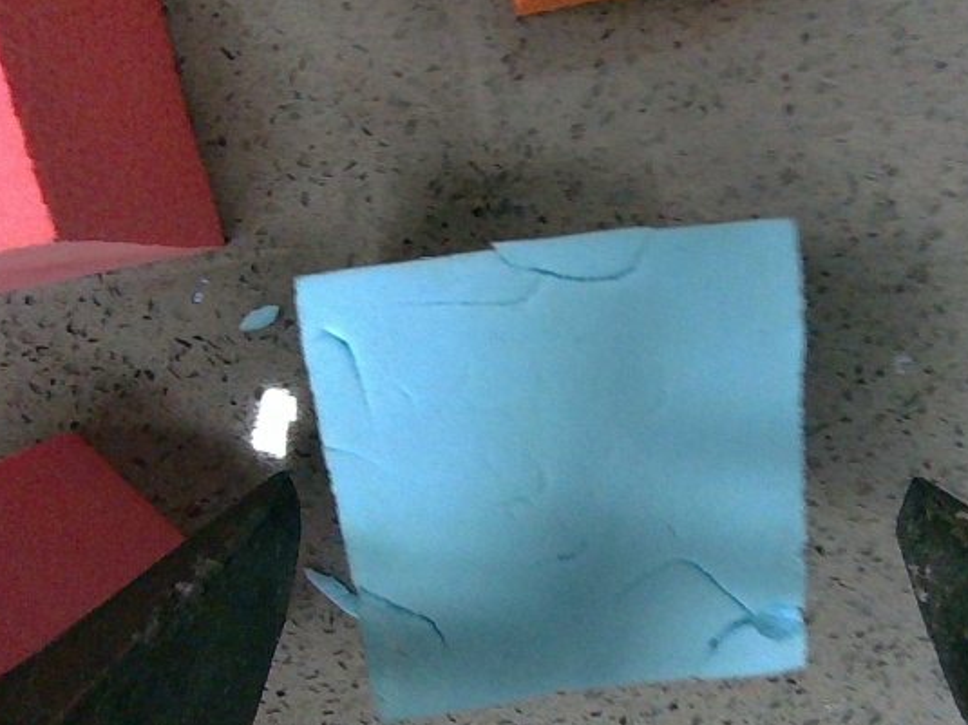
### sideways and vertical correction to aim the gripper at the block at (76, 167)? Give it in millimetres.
Left 67 millimetres, then up 44 millimetres

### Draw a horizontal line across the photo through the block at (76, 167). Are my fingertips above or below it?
Below

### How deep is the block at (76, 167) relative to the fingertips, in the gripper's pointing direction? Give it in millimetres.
12 millimetres

